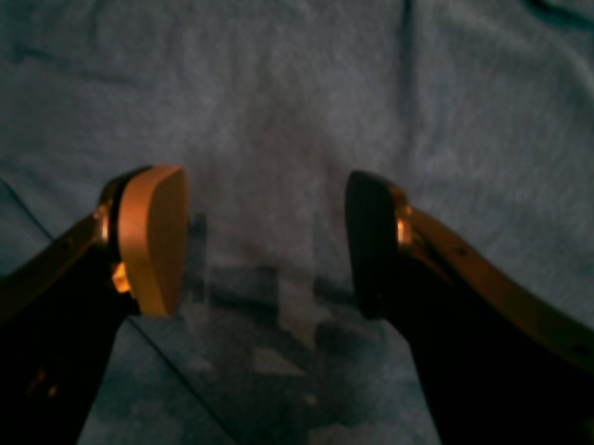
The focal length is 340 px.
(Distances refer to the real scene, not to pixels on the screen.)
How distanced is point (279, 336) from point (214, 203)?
3.02 inches

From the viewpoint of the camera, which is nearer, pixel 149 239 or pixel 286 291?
pixel 149 239

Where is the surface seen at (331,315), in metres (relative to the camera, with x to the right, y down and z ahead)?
(0.016, 0.047, 0.173)

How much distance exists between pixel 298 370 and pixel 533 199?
137 mm

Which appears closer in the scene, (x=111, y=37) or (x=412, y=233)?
(x=412, y=233)

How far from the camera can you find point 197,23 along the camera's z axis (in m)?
0.185

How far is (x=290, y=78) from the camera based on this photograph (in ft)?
0.591

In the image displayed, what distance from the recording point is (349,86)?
17.8cm

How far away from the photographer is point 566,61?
0.558 ft

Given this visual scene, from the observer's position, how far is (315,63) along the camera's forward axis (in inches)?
7.07

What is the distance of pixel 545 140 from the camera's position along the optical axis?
0.558 feet

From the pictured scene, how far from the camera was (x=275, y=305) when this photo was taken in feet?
0.572

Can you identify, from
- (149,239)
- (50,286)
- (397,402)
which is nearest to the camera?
(50,286)

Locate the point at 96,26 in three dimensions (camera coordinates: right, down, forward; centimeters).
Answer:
(-11.7, -11.5, 18.9)

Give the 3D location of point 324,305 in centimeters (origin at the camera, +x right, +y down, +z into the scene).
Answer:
(1.3, 4.2, 17.3)

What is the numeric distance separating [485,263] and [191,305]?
0.144 meters

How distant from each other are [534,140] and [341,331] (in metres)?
0.128

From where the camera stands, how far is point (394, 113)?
0.575 feet

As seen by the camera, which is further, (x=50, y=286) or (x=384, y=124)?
(x=384, y=124)

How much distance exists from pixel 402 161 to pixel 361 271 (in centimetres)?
8.6

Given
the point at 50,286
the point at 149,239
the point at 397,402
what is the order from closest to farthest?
the point at 50,286
the point at 149,239
the point at 397,402

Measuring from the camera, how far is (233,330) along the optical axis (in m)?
0.175

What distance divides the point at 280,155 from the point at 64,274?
0.129 m
